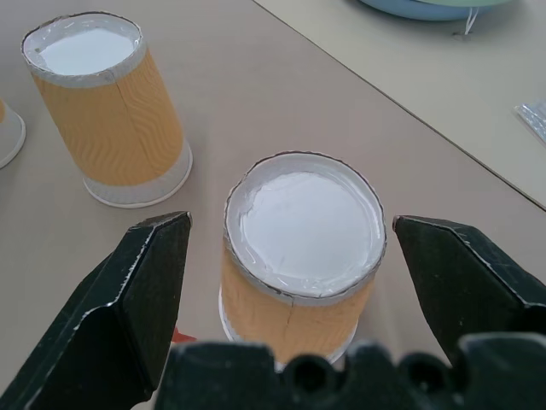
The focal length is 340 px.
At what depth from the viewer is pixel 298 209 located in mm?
119

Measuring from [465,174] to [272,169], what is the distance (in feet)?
0.600

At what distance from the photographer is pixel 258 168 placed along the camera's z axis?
12.7 cm

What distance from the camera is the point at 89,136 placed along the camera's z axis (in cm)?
17.4

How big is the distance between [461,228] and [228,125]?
209 millimetres

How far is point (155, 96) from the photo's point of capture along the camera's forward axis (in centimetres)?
18.2

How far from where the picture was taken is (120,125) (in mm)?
174

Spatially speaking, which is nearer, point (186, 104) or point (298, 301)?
point (298, 301)

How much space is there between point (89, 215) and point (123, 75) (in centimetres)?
9.2

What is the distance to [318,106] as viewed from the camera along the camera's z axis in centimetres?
27.9

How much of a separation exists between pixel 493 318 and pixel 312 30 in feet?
1.156

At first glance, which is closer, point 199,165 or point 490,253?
point 490,253

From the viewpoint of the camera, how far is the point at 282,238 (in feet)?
0.368

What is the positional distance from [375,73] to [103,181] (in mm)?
252

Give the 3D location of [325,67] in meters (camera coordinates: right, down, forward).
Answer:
(0.054, -0.128, 0.312)

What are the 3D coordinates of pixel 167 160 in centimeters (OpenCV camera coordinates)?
(-6.2, -2.7, 20.7)

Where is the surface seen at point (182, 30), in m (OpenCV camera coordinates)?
(-0.085, -0.176, 0.337)

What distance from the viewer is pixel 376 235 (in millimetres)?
115

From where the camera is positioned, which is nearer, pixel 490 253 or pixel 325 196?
pixel 490 253

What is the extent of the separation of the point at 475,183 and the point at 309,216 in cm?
18.1

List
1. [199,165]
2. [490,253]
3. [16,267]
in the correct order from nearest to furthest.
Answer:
[490,253] → [16,267] → [199,165]

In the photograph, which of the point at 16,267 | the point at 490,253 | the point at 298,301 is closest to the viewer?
the point at 490,253

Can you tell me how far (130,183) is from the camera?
202 mm
